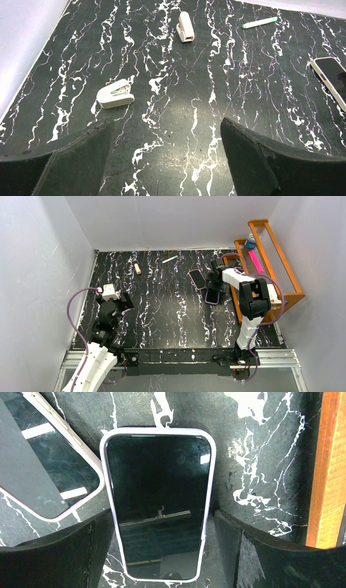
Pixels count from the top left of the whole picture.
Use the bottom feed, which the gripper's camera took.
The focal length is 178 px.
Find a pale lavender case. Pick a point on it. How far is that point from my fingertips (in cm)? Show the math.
Where the fingertips would meet: pixel (164, 512), depth ≈ 14.9 cm
Pale lavender case: pixel (159, 502), depth ≈ 13.4 cm
Ahead = object depth - fingertip depth = 13.4 - 14.9 = -1.5 cm
Right of the fingertips ≈ -0.3 cm
Down from the fingertips ≈ -0.9 cm
Total distance = √(ahead² + right² + down²) = √((-1.5)² + (-0.3)² + (-0.9)²) = 1.8 cm
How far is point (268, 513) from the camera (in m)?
0.151
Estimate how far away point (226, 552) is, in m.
0.117
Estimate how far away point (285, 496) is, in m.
0.141
